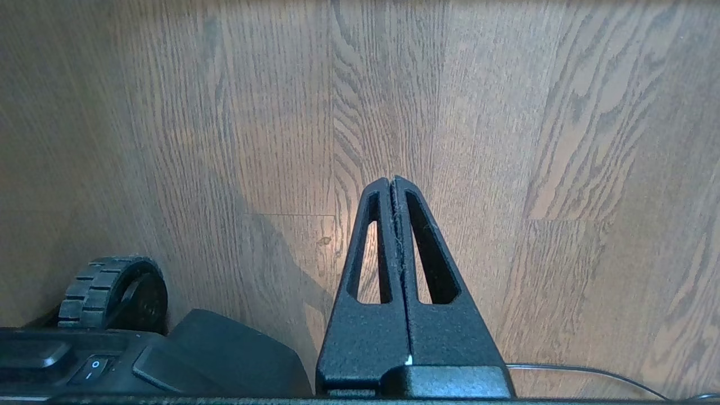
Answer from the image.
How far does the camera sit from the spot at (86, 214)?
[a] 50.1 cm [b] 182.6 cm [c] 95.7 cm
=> [a] 50.1 cm
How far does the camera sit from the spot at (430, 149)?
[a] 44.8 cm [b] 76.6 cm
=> [a] 44.8 cm
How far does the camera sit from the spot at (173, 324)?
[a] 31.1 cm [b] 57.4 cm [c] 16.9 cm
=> [b] 57.4 cm
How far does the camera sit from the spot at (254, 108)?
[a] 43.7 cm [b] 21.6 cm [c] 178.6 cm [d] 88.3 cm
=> [a] 43.7 cm
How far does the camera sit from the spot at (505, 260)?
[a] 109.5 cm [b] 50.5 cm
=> [b] 50.5 cm
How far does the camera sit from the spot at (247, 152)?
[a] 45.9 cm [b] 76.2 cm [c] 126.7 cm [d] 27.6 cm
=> [a] 45.9 cm
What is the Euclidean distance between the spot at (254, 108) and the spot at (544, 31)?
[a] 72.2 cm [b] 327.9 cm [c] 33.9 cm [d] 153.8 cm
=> [c] 33.9 cm
